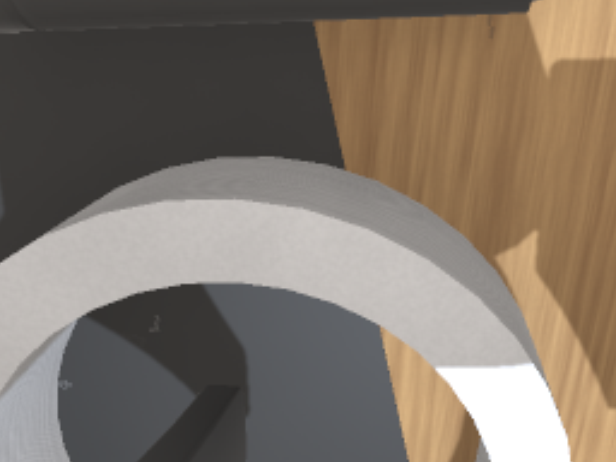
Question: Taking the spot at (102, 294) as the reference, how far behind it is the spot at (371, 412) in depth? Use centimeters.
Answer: Roughly 2.8 cm.

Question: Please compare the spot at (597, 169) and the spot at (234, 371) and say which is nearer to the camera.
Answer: It looks like the spot at (597, 169) is nearer.

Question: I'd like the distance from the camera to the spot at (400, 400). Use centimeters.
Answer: That's 12.4 cm.

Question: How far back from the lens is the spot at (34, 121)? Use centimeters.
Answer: Approximately 11.6 cm.

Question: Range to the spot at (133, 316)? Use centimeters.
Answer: 12.5 cm, roughly.

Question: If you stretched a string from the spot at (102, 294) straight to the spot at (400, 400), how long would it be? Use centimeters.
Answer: I get 5.6 cm.

